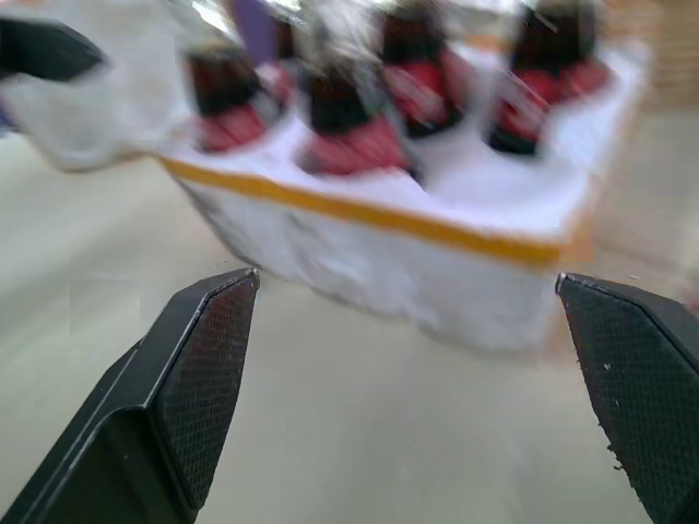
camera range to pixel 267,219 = 10 in
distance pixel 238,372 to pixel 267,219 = 7 in
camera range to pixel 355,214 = 8 in
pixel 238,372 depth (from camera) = 3 in
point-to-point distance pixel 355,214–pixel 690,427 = 6 in
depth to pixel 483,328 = 8 in
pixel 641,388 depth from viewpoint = 3 in
